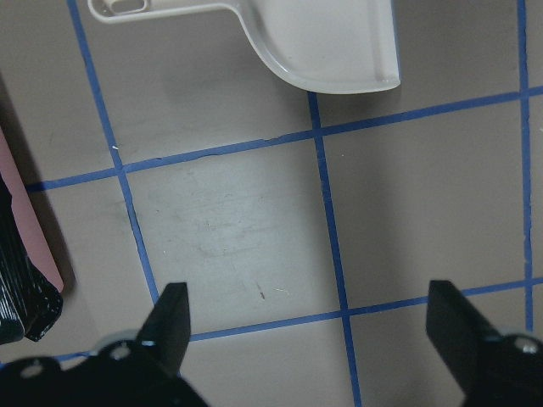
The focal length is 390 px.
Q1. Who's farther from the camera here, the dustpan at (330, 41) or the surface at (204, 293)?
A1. the surface at (204, 293)

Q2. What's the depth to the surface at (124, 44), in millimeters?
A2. 433 mm

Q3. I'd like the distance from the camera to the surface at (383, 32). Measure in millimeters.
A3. 413 mm

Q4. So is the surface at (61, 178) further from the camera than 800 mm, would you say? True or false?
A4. false

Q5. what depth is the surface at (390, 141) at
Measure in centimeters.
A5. 46.0 cm

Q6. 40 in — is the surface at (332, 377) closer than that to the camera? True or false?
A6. true

